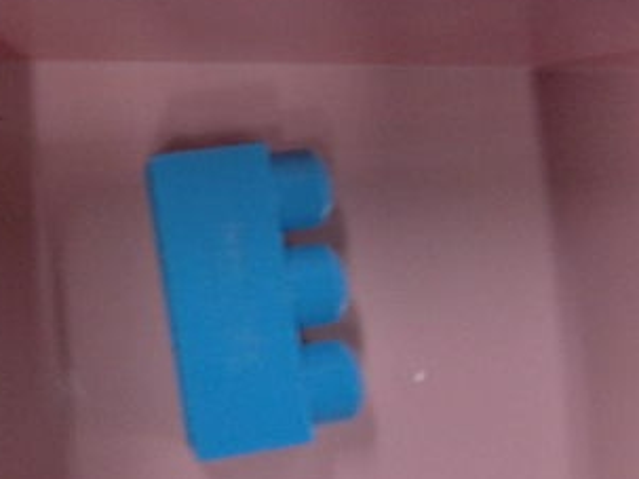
the point at (502,256) distance to camera - 0.345 meters
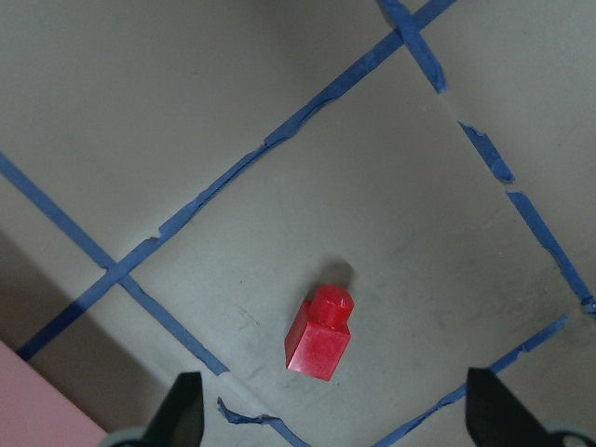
the point at (483,304) distance to camera - 0.278 meters
